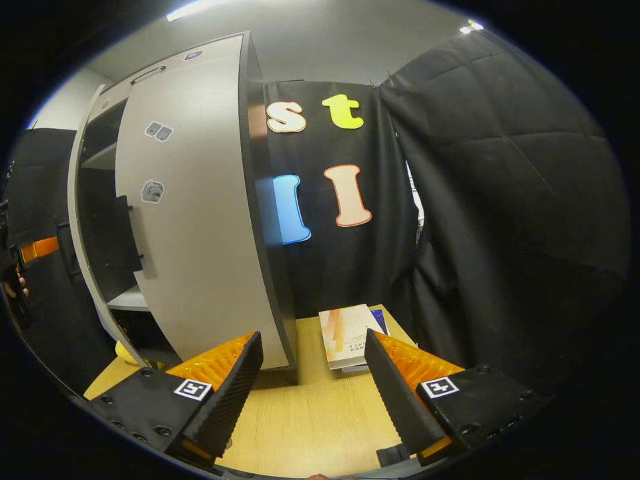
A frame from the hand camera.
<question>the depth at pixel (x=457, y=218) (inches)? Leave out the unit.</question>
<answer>25.8</answer>
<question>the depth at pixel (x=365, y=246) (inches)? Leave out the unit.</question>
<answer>36.8</answer>
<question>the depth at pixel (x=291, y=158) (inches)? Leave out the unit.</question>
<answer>32.8</answer>
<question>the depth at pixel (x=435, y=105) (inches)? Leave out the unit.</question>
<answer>22.3</answer>
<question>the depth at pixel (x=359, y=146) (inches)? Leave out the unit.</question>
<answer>35.5</answer>
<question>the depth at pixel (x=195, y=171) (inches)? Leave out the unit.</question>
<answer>11.3</answer>
